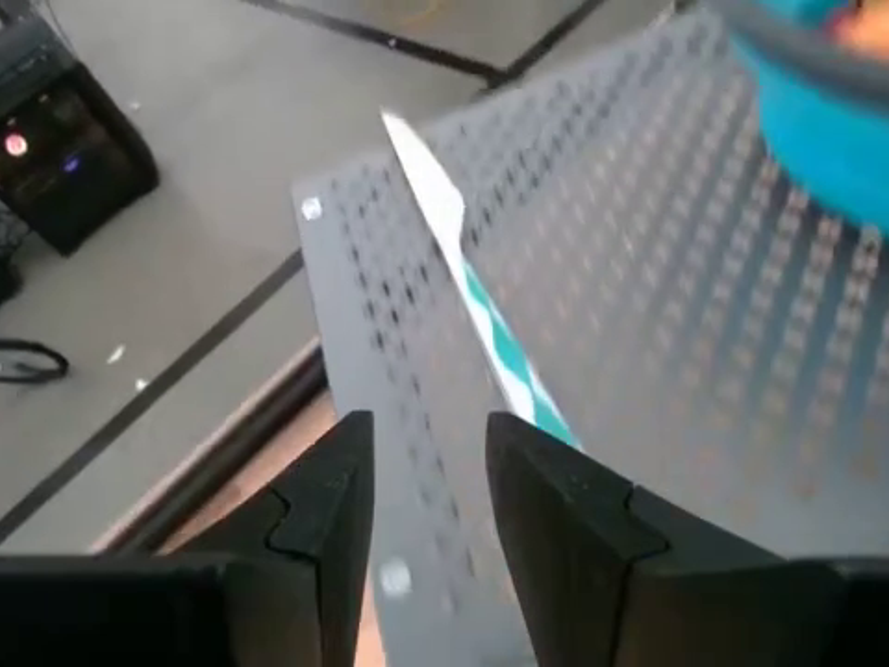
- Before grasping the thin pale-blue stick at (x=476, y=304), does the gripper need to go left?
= no
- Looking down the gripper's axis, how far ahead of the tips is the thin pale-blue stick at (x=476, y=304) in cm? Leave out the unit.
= 10.9
